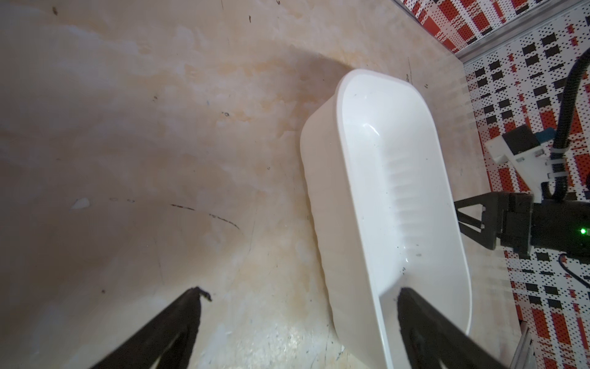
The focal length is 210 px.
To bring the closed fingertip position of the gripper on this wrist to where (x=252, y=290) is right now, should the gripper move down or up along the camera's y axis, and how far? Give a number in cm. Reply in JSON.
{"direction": "down", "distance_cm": 2.8}

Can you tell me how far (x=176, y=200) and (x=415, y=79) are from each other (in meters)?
0.441

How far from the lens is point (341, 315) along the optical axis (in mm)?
176

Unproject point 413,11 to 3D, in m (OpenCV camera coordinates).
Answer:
(0.264, -0.360, 0.463)

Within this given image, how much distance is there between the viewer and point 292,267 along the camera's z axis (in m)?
0.183

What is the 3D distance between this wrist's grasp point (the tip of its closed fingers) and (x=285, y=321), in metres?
0.096

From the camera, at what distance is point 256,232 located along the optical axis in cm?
17.0

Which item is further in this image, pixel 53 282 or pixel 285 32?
pixel 285 32

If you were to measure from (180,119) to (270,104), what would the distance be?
0.271 ft

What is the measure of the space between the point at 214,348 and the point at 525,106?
844mm

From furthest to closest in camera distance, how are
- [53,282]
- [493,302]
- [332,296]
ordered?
[493,302] > [332,296] > [53,282]

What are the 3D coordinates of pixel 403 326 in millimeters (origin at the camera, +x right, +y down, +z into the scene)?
(47, 59, 90)

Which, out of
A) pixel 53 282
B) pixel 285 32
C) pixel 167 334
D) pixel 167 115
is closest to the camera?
pixel 167 334

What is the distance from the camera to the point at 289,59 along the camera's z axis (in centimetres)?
22.5

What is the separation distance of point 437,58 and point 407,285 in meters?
0.499

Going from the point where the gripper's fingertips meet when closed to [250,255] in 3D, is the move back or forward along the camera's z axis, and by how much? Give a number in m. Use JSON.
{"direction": "forward", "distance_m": 0.069}

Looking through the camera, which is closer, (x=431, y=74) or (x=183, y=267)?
(x=183, y=267)

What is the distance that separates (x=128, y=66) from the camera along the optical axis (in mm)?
141

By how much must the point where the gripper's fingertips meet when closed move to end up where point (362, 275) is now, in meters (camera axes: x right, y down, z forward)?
(0.045, 0.009, 0.046)

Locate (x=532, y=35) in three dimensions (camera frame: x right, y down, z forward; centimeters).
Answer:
(62.3, -36.3, 54.3)

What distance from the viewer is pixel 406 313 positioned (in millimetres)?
87

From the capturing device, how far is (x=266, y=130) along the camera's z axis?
19.3 centimetres

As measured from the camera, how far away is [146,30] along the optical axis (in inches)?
6.01

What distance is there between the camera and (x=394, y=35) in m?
0.373

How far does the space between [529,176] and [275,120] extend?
316 millimetres

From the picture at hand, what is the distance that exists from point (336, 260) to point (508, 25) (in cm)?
81.0

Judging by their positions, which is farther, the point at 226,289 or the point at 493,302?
the point at 493,302
